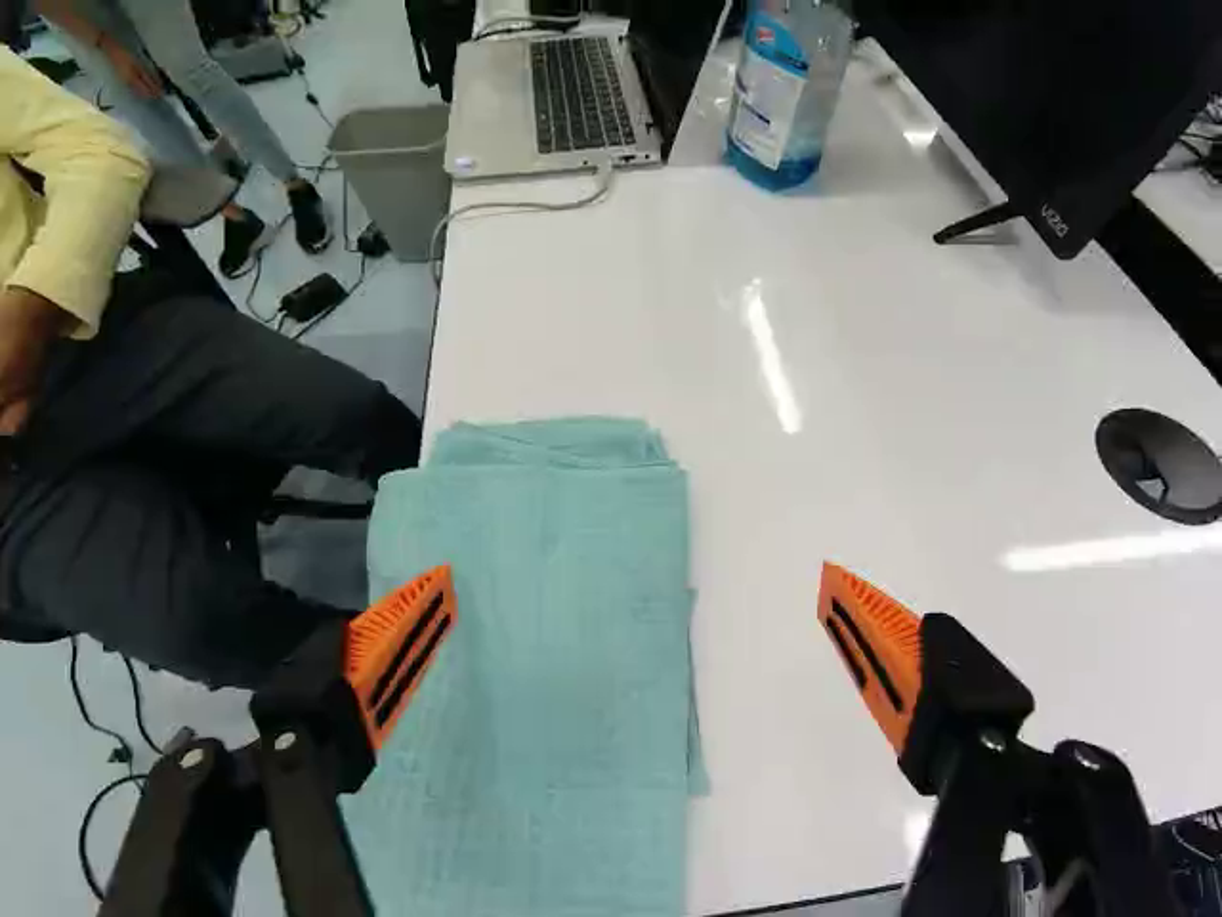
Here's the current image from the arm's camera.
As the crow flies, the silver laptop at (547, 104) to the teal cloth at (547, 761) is 62.8 centimeters.
